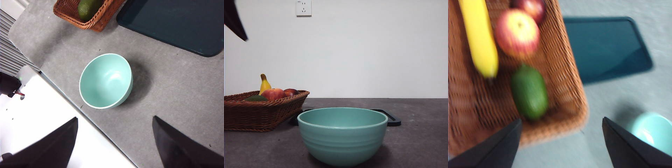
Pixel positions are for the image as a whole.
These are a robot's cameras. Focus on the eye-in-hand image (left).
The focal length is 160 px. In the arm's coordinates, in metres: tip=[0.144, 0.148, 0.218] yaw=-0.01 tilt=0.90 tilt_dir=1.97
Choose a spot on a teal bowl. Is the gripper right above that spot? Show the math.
Teal bowl: pixel (105, 80)
Spot straight below the gripper: (164, 142)
Error right in the image ≈ -0.117 m
Error up in the image ≈ 0.140 m
Image right, in the arm's axes = (cos(yaw), sin(yaw)) = (cos(-0.01), sin(-0.01)) = (1.000, -0.010)
Image up, in the arm's axes = (-sin(yaw), cos(yaw)) = (0.010, 1.000)
Move = error right · image right + error up · image up = -0.117 · (1.000, -0.010) + 0.140 · (0.010, 1.000) = (-0.116, 0.141) m
Goal = tip + move = (0.144, 0.148) + (-0.116, 0.141) = (0.028, 0.289) m
Length of the move = √((-0.116)² + 0.141²) = 0.183 m
Lined up (within 0.02 m)? 0.183 ≥ 0.02, so no
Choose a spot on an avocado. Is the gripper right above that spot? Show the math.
Avocado: pixel (88, 7)
Spot straight below the gripper: (164, 142)
Error right in the image ≈ -0.149 m
Error up in the image ≈ 0.342 m
Image right, in the arm's axes = (cos(yaw), sin(yaw)) = (cos(-0.01), sin(-0.01)) = (1.000, -0.010)
Image up, in the arm's axes = (-sin(yaw), cos(yaw)) = (0.010, 1.000)
Move = error right · image right + error up · image up = -0.149 · (1.000, -0.010) + 0.342 · (0.010, 1.000) = (-0.146, 0.343) m
Goal = tip + move = (0.144, 0.148) + (-0.146, 0.343) = (-0.002, 0.491) m
Length of the move = √((-0.146)² + 0.343²) = 0.373 m
Lined up (within 0.02 m)? 0.373 ≥ 0.02, so no
